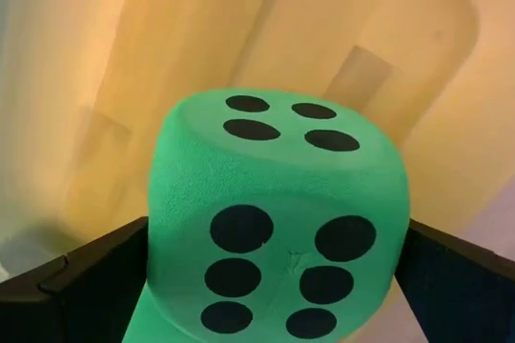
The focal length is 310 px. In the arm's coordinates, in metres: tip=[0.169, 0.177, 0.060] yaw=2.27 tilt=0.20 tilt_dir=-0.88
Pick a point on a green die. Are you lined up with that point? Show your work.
Green die: pixel (277, 219)
Spot straight below the gripper: (268, 228)
Gap right in the picture ≈ 0.005 m
Gap up in the picture ≈ 0.018 m
Picture right, in the arm's axes = (cos(yaw), sin(yaw)) = (cos(2.27), sin(2.27)) = (-0.644, 0.765)
Picture up, in the arm's axes = (-sin(yaw), cos(yaw)) = (-0.765, -0.644)
Move = gap right × picture right + gap up × picture up = 0.005 × (-0.644, 0.765) + 0.018 × (-0.765, -0.644) = (-0.017, -0.008) m
Target = tip + move = (0.169, 0.177) + (-0.017, -0.008) = (0.152, 0.169) m
Length of the move = √((-0.017)² + (-0.008)²) = 0.019 m
Lined up (within 0.02 m)? 0.019 < 0.02, so yes
